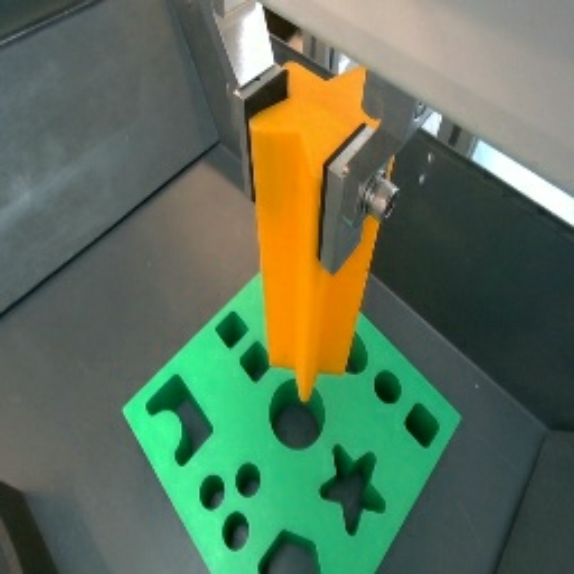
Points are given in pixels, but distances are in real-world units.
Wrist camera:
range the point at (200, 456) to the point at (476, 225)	12.1 inches
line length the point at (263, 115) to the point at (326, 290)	2.7 inches
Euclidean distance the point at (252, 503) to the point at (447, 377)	9.9 inches
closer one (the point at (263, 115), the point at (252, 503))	the point at (263, 115)
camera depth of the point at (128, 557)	12.9 inches
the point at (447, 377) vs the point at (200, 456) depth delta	3.4 inches
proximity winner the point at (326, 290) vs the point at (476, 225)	the point at (326, 290)
